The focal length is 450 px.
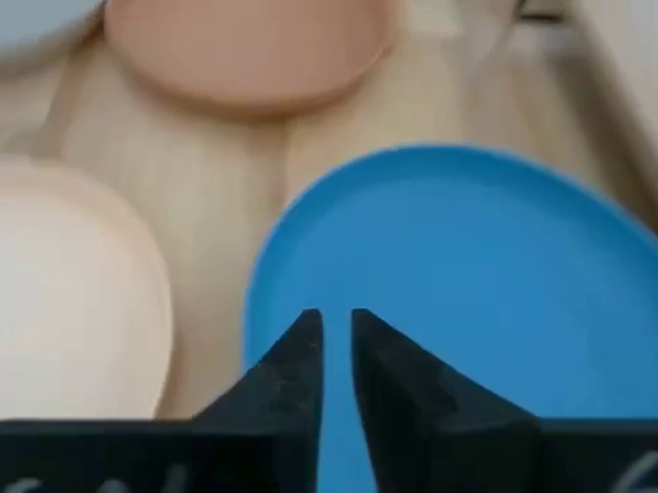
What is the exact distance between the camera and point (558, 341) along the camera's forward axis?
0.206 m

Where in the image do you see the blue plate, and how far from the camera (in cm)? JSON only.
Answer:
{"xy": [481, 286], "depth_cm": 21.7}

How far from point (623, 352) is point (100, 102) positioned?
0.977ft

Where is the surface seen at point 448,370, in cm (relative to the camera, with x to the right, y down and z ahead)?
(2.0, 2.0, 7.4)

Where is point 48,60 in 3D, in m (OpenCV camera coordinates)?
(-0.175, -0.116, 0.263)

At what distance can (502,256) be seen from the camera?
22.5cm

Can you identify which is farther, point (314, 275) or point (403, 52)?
point (403, 52)

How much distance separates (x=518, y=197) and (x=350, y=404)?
0.451 ft

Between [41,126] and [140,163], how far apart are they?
63mm

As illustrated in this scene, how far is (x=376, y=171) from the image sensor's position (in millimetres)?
230

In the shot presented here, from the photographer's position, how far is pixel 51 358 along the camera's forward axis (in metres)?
0.177

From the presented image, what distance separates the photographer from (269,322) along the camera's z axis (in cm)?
18.8

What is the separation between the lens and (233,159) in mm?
243

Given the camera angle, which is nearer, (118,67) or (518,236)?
(518,236)

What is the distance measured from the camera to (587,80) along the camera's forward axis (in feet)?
1.051

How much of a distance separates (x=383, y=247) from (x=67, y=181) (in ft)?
0.516

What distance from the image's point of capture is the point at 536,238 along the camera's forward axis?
22.8 cm

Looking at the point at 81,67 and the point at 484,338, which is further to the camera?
the point at 81,67
